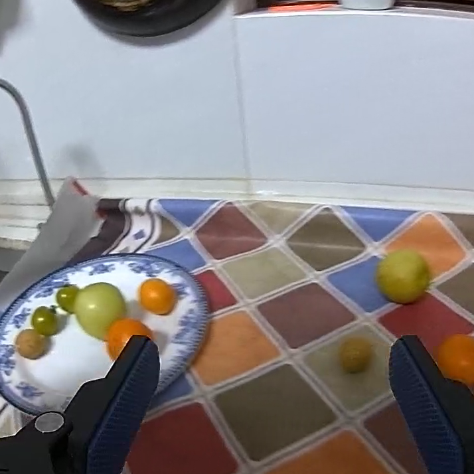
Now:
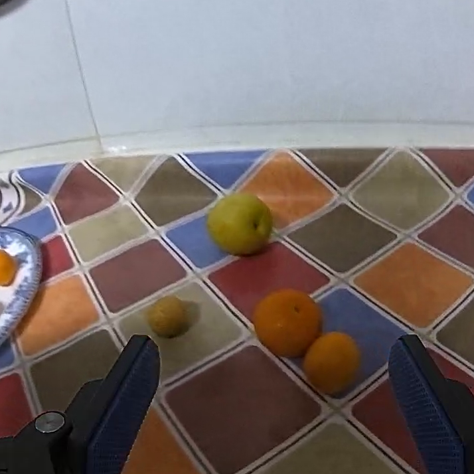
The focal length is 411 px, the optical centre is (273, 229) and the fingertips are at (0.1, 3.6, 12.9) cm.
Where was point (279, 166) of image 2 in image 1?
[426, 227]
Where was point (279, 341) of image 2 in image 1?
[465, 375]
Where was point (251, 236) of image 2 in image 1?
[416, 288]
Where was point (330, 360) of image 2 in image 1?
out of view
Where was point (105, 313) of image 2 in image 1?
[285, 348]
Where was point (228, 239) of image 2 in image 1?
[398, 290]
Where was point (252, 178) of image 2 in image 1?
[401, 234]
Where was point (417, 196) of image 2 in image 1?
out of view
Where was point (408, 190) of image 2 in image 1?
out of view
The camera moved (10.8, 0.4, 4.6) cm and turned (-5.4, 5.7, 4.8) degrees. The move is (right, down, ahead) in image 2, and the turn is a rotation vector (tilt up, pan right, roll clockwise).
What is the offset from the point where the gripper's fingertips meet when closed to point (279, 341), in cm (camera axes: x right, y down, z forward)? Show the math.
In image 1: (465, 375)
Lens distortion: too large to triangulate
Depth ~ 22.7 cm
Right of the camera = (x - centre x) * depth / focal length = (279 - 273) * 22.7 / 411 = 0.3 cm
Down from the camera = (y - centre y) * depth / focal length = (341 - 229) * 22.7 / 411 = 6.2 cm
From the fingertips = (right, down, depth) - fingertips = (0.3, 6.2, 22.7) - (0.1, 3.6, 12.9) = (0.2, 2.6, 9.8) cm
Is that point where the fingertips would close? no
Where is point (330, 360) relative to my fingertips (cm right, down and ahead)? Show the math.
In image 1: out of view, so can't triangulate
Depth ~ 21.0 cm
Right of the camera ~ 3.0 cm
Down from the camera ~ 7.0 cm
From the fingertips = (right, down, depth) - fingertips = (3.0, 7.0, 21.0) - (0.1, 3.6, 12.9) = (2.9, 3.4, 8.1) cm
Is that point where the fingertips would close? no
